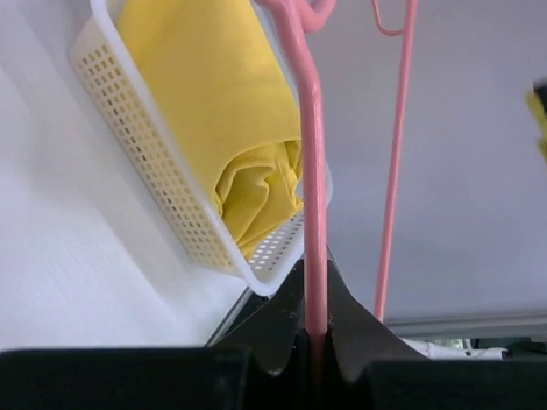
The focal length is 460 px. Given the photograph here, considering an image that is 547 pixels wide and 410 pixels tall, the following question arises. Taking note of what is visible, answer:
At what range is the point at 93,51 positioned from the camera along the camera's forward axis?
16.85 inches

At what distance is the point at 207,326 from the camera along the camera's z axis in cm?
55.8

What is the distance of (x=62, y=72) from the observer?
0.463 metres

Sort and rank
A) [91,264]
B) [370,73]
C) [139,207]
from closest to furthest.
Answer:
1. [91,264]
2. [139,207]
3. [370,73]

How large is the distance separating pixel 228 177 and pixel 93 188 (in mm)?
164

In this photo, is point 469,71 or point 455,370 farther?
point 469,71

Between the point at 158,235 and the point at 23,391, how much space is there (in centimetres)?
50.3

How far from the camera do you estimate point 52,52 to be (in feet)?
1.504

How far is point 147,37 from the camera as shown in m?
0.407

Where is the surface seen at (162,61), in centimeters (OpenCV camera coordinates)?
(-9.3, -12.2, 39.5)

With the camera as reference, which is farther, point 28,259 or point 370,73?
point 370,73

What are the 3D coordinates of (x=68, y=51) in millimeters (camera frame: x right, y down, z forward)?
(-204, -153, 472)

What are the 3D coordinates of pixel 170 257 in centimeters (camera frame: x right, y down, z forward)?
(-11.7, 6.1, 53.2)

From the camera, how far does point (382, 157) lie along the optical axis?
0.683 m

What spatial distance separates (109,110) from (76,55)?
0.058 m

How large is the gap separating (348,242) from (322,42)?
0.348 meters

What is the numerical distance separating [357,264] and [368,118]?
0.956ft

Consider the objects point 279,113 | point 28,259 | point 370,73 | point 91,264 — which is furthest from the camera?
point 370,73

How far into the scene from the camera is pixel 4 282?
1.254 ft

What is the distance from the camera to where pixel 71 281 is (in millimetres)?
429

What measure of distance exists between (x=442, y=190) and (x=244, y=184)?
37.5 cm

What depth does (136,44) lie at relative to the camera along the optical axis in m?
0.411

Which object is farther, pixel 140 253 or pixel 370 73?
pixel 370 73
